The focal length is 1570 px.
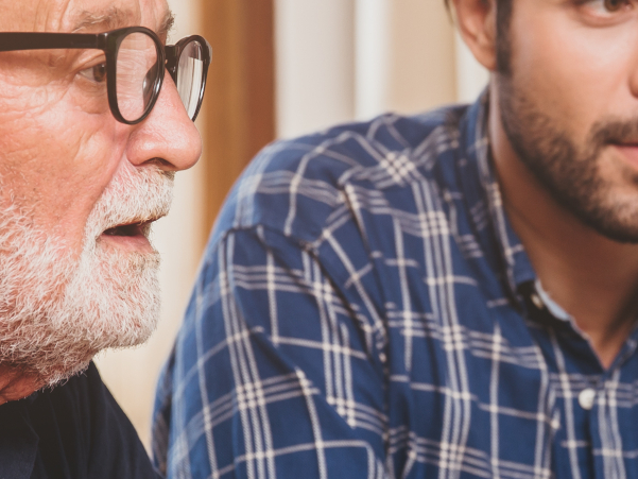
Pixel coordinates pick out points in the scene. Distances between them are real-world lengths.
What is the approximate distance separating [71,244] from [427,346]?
53 centimetres

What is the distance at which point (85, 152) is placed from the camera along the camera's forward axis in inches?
39.7

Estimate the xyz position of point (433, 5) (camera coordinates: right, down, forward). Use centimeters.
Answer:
(18, -36, 240)

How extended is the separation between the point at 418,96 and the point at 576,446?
3.30 feet

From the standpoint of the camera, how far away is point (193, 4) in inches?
97.7

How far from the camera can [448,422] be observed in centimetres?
144

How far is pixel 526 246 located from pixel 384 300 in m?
0.19

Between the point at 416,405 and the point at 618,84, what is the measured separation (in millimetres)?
369

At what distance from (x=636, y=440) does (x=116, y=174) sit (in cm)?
68

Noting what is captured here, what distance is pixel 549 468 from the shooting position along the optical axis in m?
1.47

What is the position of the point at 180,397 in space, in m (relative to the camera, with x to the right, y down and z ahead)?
(-0.12, 0.14, 1.43)

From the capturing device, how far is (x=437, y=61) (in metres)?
2.42

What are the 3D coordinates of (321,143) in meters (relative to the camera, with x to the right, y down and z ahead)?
(0.00, -0.10, 1.61)

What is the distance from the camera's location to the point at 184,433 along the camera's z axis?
1.41 m

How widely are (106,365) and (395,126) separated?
803mm

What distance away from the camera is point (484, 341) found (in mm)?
1488

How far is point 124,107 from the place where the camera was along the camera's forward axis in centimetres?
102

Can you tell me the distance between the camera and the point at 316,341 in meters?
1.39
